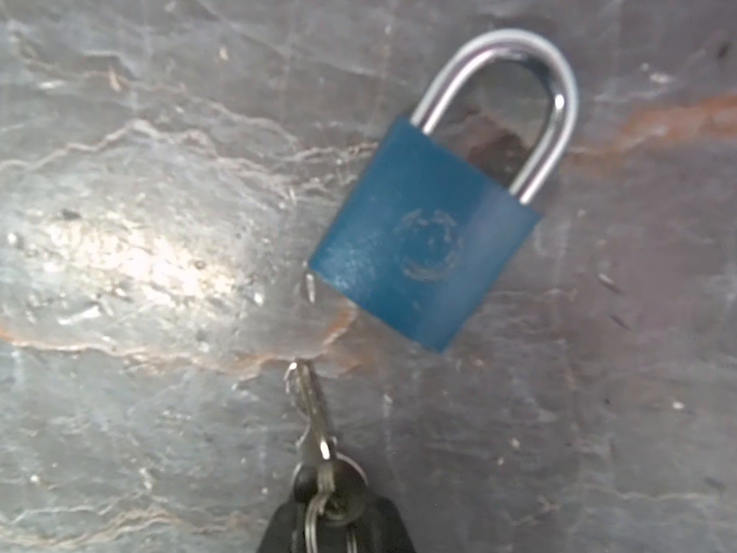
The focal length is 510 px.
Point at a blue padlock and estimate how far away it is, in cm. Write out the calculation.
Pixel: (419, 245)
Opposite edges: (388, 131), (533, 225)
Span in pixels = √((533 − 388)² + (225 − 131)²) = 173 px
Actual span ≈ 2.4 cm
Depth = focal length × actual span / span in pixels = 510 × 2.4 / 173 = 7.1 cm
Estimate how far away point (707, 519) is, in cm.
9.2
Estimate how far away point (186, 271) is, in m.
0.087
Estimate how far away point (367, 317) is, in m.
0.087
